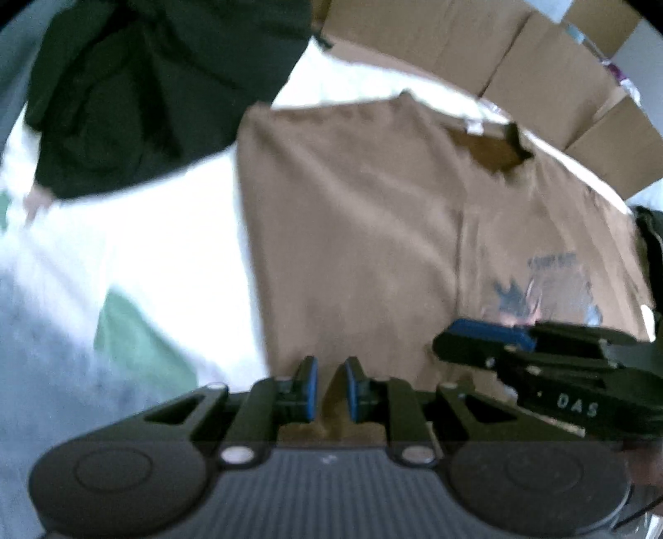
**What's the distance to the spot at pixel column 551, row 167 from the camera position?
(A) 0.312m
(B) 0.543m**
A

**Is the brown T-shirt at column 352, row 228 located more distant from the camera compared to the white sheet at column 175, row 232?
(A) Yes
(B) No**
A

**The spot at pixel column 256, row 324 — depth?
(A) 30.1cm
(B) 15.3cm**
B

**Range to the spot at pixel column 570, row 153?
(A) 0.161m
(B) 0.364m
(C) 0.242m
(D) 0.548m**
B

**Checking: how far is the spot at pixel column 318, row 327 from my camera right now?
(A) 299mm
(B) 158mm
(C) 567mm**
B

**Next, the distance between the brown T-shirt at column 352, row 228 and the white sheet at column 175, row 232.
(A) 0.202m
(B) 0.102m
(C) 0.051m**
B

